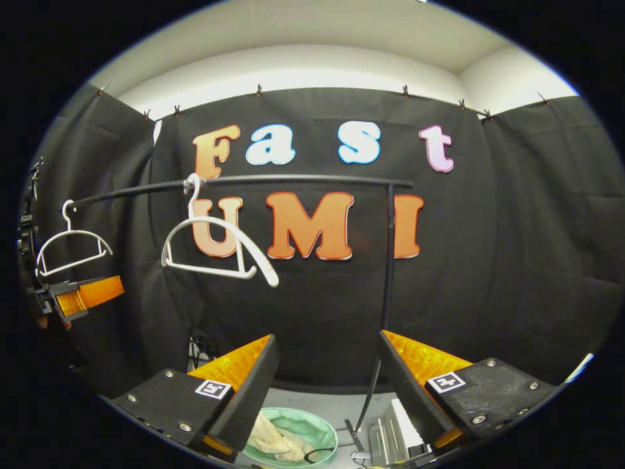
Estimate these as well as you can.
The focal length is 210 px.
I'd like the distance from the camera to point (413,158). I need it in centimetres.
approx. 86 cm
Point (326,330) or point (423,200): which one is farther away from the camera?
point (326,330)
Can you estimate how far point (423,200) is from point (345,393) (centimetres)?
approx. 152 cm
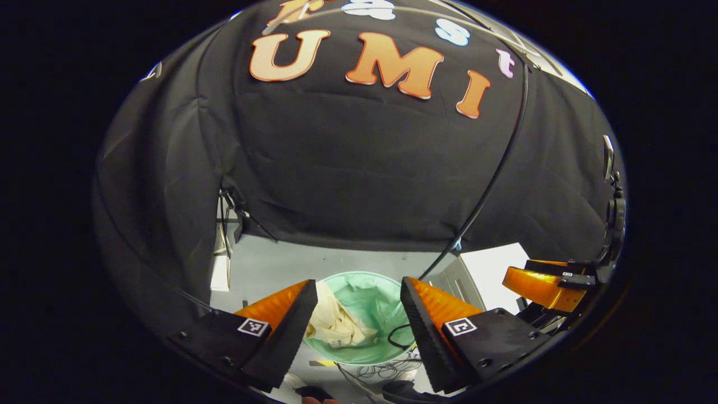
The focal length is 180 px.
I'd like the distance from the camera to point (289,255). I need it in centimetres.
approx. 107 cm
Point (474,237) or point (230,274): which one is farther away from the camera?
point (474,237)
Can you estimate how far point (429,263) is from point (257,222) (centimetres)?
approx. 126 cm
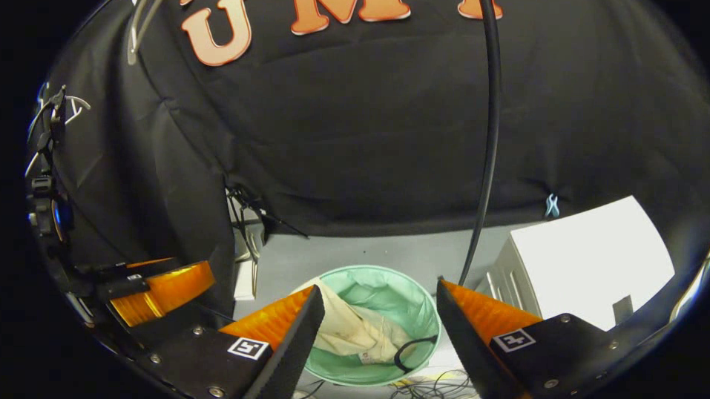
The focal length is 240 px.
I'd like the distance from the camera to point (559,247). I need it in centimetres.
approx. 44 cm
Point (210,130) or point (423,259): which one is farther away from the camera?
point (423,259)
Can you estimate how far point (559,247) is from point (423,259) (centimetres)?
approx. 80 cm
